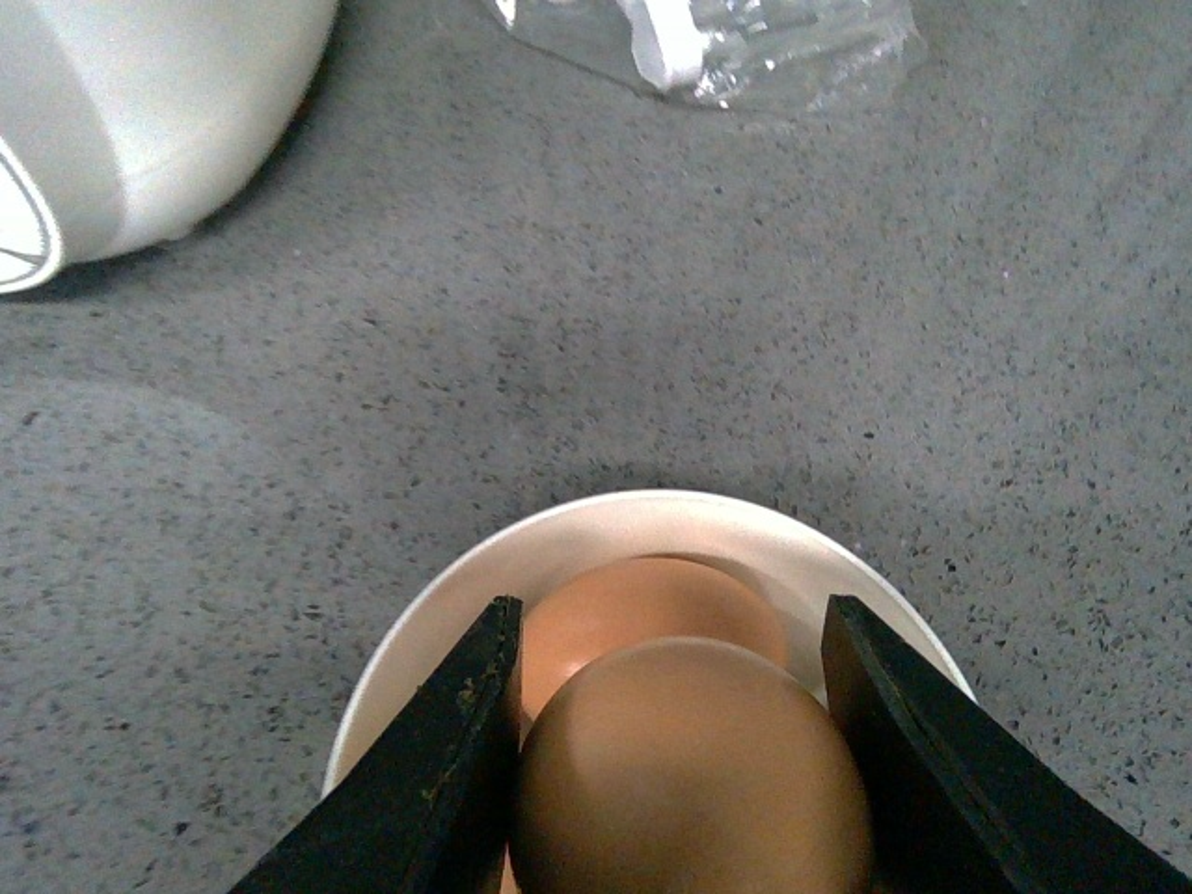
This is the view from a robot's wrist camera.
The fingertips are 0.086 metres off the counter.
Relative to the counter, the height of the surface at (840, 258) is 0.000 metres.
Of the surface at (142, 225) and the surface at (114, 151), the surface at (114, 151) is higher.
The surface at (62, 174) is 0.058 metres above the counter.
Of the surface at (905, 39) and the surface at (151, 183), the surface at (905, 39) is lower.
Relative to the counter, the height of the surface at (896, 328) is 0.000 metres.
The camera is 0.185 metres above the counter.
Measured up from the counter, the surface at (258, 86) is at 0.042 metres.
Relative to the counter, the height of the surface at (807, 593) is 0.039 metres.
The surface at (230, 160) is 0.030 metres above the counter.
